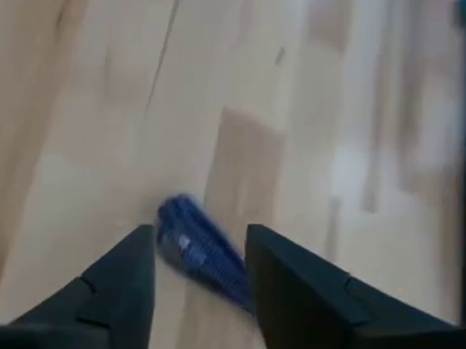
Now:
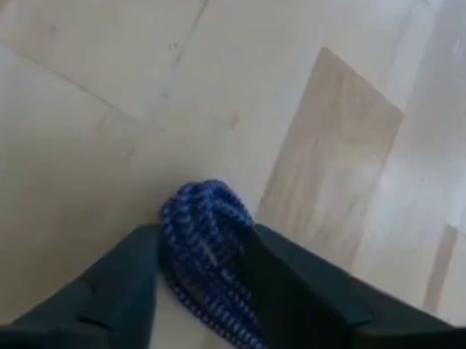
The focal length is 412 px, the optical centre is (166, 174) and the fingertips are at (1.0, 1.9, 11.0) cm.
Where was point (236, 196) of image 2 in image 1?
[189, 200]
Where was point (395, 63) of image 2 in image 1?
[273, 107]
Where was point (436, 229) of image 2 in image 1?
[323, 200]
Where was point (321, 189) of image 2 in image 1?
[241, 187]
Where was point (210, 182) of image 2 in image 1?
[181, 195]
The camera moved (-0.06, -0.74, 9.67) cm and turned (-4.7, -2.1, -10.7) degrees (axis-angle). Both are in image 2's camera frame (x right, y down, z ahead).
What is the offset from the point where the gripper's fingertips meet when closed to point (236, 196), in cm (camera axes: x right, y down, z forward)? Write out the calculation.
Match in image 1: (189, 200)
Lens distortion: small
With the camera's turn undone = (189, 200) rotated by (4.7, 2.1, 10.7) degrees = (202, 172)
Parallax in x = 202 - 236 = -34 px
Pixels from centre = 202 - 166 = 36 px
Depth = (focal length · move right - pixels from centre · move ahead) / parallax = (412 · (-0.06) - 36 · 9.67) / (-34) = (-24.72 - 348.12) / (-34) = -372.84 / (-34) = 11.0 cm
Right of the camera = (x - centre x) · depth / focal length = (236 - 166) · 11.0 / 412 = 1.9 cm
Down from the camera = (y - centre y) · depth / focal length = (196 - 174) · 11.0 / 412 = 0.6 cm
Offset = (right, down, depth) - fingertips = (1.9, 0.6, 11.0) - (1.0, 1.9, 11.0) = (0.9, -1.3, 0.0) cm
Is that point where the fingertips would close? maybe
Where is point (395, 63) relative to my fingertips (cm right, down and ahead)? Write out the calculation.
Match in image 1: (273, 107)
Lens distortion: small
With the camera's turn undone = (273, 107) rotated by (4.7, 2.1, 10.7) degrees = (305, 94)
Parallax in x = 305 - 395 = -90 px
Pixels from centre = 305 - 166 = 139 px
Depth = (focal length · move right - pixels from centre · move ahead) / parallax = (412 · (-0.06) - 139 · 9.67) / (-90) = (-24.72 - 1344.13) / (-90) = -1368.85 / (-90) = 15.2 cm
Right of the camera = (x - centre x) · depth / focal length = (395 - 166) · 15.2 / 412 = 8.4 cm
Down from the camera = (y - centre y) · depth / focal length = (63 - 174) · 15.2 / 412 = -4.1 cm
Offset = (right, down, depth) - fingertips = (8.4, -4.1, 15.2) - (1.0, 1.9, 11.0) = (7.4, -6.0, 4.2) cm
Is that point where the fingertips would close? no
